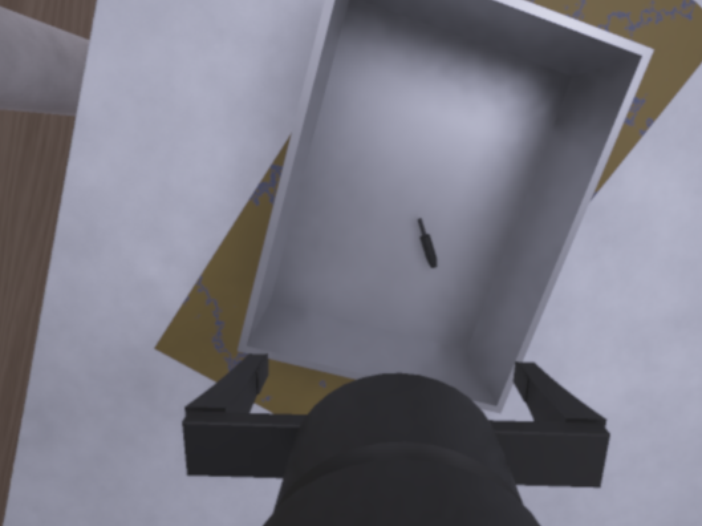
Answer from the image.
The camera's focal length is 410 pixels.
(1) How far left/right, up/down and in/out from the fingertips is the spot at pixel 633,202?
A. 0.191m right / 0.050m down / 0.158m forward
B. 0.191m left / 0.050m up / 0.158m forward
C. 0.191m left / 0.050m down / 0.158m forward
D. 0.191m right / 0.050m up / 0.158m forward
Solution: D.
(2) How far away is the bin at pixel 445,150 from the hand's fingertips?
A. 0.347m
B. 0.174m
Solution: B.
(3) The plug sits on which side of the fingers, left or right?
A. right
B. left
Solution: A.
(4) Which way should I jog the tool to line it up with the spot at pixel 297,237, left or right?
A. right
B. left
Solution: B.
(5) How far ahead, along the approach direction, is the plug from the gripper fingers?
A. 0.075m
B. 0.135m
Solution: B.
